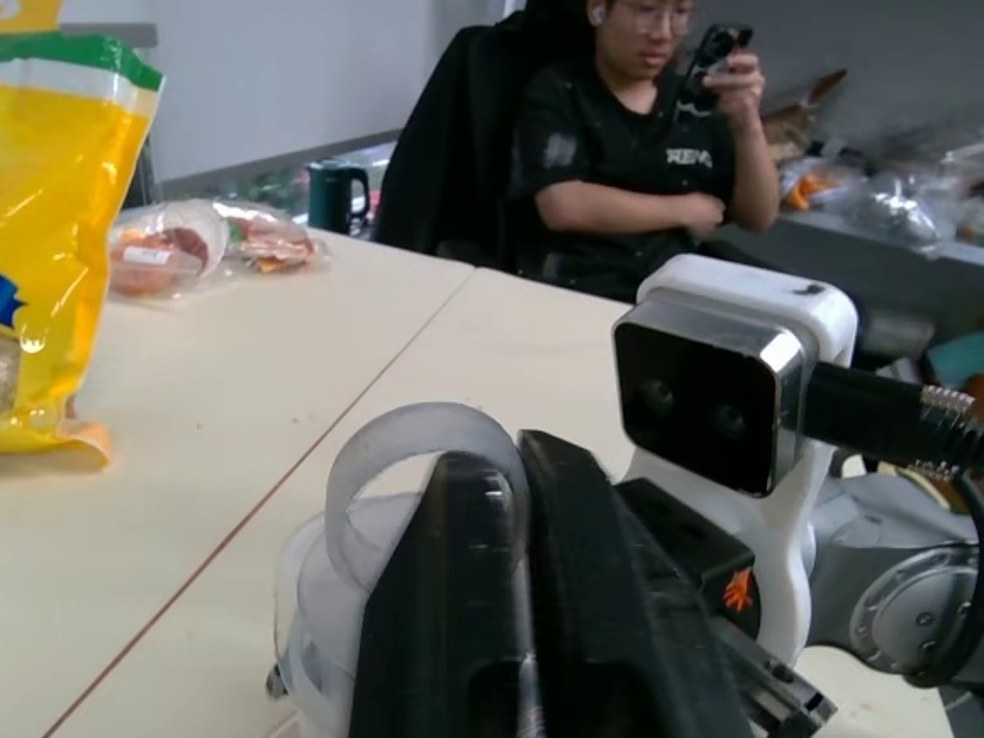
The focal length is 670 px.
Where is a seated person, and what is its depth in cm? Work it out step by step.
Pixel: (630, 151)
Opposite edges: (511, 149), (769, 149)
Apparent size = 769 - 511 = 258 px
Real size ≈ 43.4 cm
Distance from the camera = focal length * real size / apparent size = 670 * 43.4 / 258 = 112.7 cm
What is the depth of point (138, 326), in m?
0.556
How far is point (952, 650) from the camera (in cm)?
21.5
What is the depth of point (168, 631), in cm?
31.5
